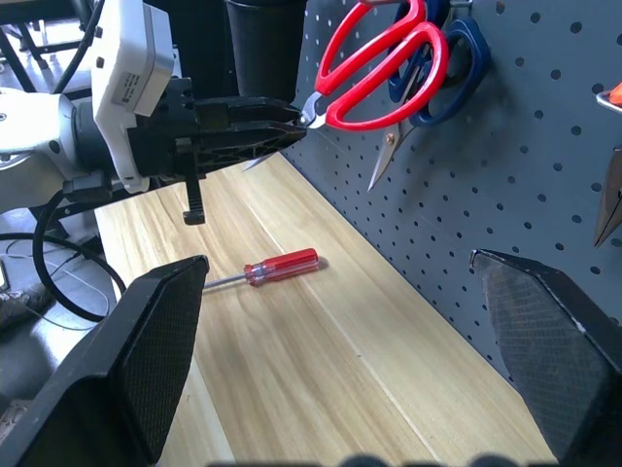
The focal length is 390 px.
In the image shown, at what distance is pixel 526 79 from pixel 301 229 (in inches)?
12.58

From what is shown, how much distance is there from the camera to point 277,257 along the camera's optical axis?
0.44 m

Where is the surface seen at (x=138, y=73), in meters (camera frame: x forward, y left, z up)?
(0.164, 0.072, 0.069)

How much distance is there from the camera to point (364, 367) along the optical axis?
0.35 metres

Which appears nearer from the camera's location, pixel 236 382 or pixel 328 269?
pixel 236 382

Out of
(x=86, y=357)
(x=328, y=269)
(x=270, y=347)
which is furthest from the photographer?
(x=328, y=269)

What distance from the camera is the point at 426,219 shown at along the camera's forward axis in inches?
14.12

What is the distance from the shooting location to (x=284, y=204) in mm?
543

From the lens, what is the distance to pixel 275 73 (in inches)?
14.83

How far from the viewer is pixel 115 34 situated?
0.516 ft

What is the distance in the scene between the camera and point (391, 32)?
0.23m

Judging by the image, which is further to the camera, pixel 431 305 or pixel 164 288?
pixel 431 305

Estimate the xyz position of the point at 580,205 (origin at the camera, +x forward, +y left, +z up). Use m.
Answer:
(0.221, -0.160, 0.015)

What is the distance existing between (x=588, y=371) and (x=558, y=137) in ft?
0.66

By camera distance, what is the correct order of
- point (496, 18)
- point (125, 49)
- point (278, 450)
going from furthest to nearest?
point (278, 450) → point (496, 18) → point (125, 49)

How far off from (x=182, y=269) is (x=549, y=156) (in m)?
0.23

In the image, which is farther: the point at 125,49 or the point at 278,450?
the point at 278,450

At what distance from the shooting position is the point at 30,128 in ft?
0.69

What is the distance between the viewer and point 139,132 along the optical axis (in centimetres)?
20.6

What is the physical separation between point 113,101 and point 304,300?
0.29 meters

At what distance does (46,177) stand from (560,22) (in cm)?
29.5

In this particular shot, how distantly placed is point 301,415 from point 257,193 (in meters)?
0.33

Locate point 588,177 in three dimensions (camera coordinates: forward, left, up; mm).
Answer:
(211, -157, 30)
